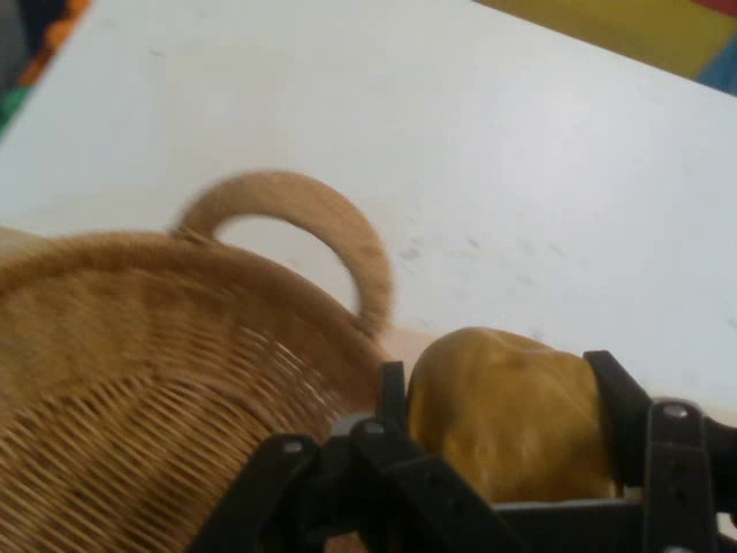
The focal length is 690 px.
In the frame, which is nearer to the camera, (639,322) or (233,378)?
(233,378)

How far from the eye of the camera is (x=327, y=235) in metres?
0.30

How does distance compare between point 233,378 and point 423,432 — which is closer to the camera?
point 423,432

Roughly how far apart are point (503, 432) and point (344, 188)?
32.0 cm

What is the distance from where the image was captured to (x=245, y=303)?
344mm

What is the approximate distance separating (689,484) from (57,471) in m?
0.30

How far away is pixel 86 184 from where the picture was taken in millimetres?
406

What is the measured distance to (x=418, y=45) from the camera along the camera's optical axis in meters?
0.53

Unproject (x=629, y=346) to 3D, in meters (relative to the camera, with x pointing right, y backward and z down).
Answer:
(0.167, -0.450, 0.045)

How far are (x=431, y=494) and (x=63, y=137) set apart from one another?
15.08 inches

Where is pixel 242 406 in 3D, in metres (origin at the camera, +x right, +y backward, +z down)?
(-0.065, -0.357, 0.067)

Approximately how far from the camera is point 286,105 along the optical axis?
0.47 meters

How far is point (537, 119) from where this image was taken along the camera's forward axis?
522mm

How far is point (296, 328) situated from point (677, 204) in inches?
12.84

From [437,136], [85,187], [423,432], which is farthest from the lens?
[437,136]

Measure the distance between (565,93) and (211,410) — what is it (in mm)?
365

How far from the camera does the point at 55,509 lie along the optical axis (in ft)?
1.03

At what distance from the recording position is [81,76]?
1.438 feet

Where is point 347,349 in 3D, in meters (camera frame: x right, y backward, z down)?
(-0.010, -0.328, 0.035)

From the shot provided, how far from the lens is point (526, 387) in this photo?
6.03 inches

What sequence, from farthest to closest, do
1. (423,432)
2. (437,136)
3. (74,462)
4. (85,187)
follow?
(437,136), (85,187), (74,462), (423,432)

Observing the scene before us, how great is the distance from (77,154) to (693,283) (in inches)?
16.15
